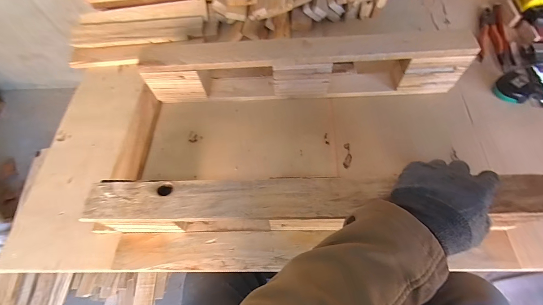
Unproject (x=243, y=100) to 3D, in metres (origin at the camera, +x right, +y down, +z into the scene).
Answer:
(-0.064, -0.118, 0.578)

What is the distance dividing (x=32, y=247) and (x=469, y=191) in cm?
68.9

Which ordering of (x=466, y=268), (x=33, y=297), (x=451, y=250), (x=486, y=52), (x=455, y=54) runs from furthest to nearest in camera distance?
(x=33, y=297) > (x=486, y=52) > (x=455, y=54) > (x=466, y=268) > (x=451, y=250)

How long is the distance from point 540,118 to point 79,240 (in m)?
0.926

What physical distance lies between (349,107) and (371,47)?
0.130 meters

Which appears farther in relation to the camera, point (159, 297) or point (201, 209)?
point (159, 297)

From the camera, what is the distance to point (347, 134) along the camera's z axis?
540 mm

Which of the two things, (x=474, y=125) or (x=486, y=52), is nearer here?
(x=474, y=125)

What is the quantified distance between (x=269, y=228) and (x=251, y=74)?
0.360m

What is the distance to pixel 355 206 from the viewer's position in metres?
0.345

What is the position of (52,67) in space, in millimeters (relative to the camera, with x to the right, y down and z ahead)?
(-1148, -446, 1328)

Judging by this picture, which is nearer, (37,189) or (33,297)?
(37,189)

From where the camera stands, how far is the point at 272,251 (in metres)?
0.419

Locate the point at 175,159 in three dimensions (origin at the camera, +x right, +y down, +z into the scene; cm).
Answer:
(-19.9, 1.5, 52.7)

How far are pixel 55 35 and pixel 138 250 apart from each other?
4.264 feet

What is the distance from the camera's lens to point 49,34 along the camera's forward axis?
3.876 ft

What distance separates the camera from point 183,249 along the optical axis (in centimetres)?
42.6

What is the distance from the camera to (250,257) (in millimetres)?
416

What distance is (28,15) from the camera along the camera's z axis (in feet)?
3.610

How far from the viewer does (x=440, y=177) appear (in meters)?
0.310

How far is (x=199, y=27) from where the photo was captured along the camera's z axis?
681 millimetres

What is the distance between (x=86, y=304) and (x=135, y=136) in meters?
0.803

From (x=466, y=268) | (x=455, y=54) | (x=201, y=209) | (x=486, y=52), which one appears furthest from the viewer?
(x=486, y=52)
